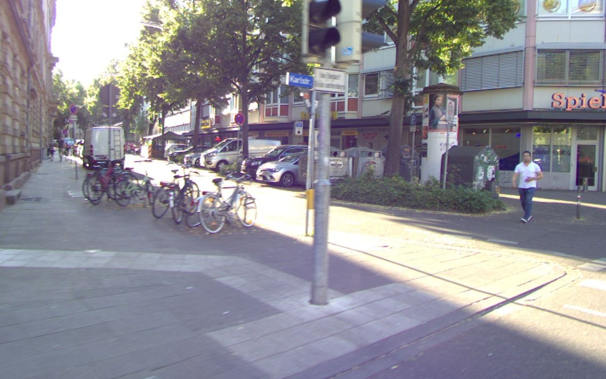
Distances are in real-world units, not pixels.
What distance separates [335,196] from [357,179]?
104 cm

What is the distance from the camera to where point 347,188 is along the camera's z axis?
15.0m

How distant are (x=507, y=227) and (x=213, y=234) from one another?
6.33 metres

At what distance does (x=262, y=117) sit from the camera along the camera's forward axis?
123 feet

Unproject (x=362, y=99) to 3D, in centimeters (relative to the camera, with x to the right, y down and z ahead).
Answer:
(374, -558, 3031)

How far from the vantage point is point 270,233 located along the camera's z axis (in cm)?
812

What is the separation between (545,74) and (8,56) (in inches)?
895

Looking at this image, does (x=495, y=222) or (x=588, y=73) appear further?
(x=588, y=73)

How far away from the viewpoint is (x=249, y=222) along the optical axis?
8943mm

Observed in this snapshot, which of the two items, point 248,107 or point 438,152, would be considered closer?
point 438,152

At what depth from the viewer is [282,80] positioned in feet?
115

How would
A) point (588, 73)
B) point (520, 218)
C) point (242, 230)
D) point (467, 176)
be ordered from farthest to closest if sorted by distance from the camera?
point (588, 73) → point (467, 176) → point (520, 218) → point (242, 230)

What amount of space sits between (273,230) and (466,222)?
4794 mm

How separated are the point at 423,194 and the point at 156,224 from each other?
26.5 ft

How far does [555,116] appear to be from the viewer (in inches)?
887

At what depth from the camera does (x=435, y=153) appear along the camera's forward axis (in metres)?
19.0

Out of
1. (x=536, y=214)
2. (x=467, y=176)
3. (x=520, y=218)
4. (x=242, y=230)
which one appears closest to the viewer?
(x=242, y=230)

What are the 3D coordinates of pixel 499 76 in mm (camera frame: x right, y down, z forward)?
(9591, -5405, 24091)

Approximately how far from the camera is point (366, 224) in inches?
384

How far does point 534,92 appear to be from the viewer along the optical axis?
76.3 ft

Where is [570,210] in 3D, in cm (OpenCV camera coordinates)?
(752, 55, 1433)

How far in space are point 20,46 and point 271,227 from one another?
11.7 metres
